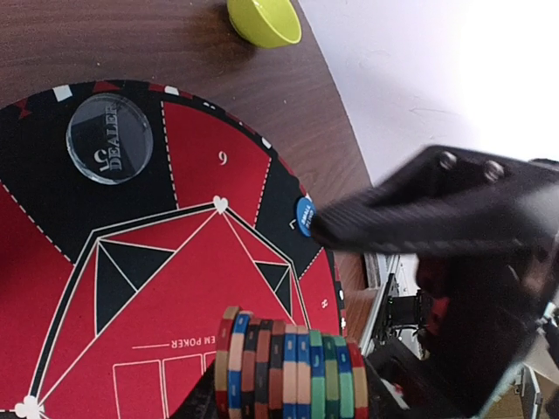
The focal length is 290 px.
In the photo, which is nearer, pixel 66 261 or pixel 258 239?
pixel 66 261

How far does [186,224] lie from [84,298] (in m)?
0.09

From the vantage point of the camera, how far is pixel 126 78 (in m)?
0.18

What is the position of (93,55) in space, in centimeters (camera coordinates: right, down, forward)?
(-14.0, -11.7, 15.7)

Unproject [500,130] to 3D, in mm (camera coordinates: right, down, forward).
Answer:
(459, -190, 502)

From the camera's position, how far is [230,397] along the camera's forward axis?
2.37 inches

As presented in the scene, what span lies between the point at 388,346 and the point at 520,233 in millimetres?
99

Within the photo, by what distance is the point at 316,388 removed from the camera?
0.06 m

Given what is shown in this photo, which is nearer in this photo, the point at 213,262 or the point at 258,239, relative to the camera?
the point at 213,262

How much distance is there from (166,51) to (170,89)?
1.62 inches

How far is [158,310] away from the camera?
7.04 inches

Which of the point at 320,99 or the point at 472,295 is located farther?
the point at 320,99

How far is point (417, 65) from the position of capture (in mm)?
524

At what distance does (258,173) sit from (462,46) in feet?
1.72

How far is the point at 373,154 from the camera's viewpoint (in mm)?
649

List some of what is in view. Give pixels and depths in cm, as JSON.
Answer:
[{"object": "red-and-black mat", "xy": [202, 167], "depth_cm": 23.4}]

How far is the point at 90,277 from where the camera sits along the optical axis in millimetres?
144

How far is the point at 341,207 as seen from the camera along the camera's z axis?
0.08 meters
